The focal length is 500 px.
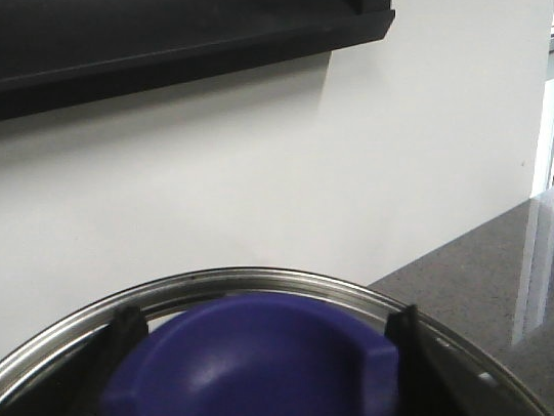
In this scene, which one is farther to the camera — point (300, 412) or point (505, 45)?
point (505, 45)

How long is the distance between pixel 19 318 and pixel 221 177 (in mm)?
196

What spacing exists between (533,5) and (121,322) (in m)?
0.731

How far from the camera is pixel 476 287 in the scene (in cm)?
62.3

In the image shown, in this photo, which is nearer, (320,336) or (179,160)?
(320,336)

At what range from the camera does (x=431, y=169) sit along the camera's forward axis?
64.6 cm

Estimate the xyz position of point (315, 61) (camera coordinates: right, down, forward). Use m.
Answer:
(0.037, -0.138, 0.478)

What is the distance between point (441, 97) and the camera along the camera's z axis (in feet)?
2.005

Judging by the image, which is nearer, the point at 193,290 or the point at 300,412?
the point at 300,412

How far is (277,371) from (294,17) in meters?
0.331

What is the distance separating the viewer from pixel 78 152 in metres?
0.370

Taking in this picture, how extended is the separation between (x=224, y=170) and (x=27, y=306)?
0.632 feet

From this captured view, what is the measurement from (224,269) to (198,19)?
0.218 metres

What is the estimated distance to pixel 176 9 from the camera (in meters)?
0.329

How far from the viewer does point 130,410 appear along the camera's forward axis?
0.075 metres

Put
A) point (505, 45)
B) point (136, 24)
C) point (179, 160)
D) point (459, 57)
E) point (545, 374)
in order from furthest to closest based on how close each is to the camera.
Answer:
1. point (505, 45)
2. point (459, 57)
3. point (545, 374)
4. point (179, 160)
5. point (136, 24)

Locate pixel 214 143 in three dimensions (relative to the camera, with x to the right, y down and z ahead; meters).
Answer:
(-0.055, -0.056, 0.439)

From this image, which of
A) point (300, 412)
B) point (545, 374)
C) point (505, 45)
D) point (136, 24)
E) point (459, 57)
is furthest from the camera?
point (505, 45)

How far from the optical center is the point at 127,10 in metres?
0.312

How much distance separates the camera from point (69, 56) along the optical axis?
294 millimetres

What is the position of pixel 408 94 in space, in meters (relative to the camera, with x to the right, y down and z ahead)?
(0.148, -0.128, 0.573)

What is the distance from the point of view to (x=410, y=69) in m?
0.562

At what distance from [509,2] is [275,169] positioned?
0.387m
